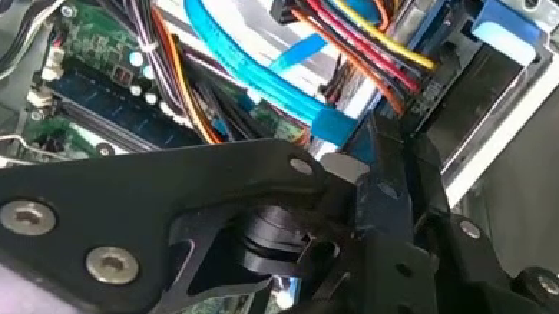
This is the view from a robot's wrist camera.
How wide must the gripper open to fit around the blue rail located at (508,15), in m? 0.011 metres.
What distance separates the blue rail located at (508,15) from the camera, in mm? 142 millimetres.
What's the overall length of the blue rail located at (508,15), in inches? 0.7 inches.
